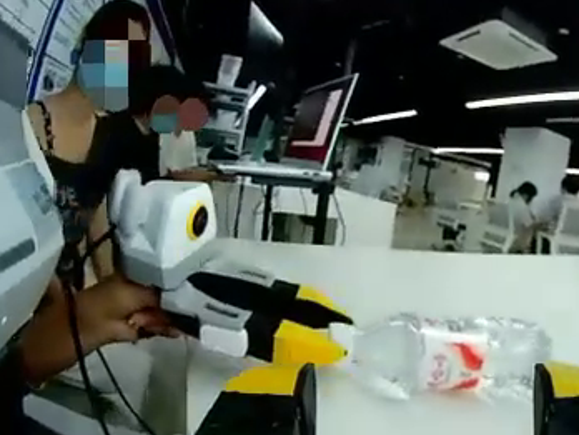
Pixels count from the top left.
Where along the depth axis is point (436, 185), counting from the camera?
around 4.61 metres
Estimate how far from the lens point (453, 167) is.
around 4.48 metres
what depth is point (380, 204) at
around 2.27 metres
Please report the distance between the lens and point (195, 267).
around 0.27 metres
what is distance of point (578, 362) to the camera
around 0.26 metres
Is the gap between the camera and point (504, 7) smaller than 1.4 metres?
nope
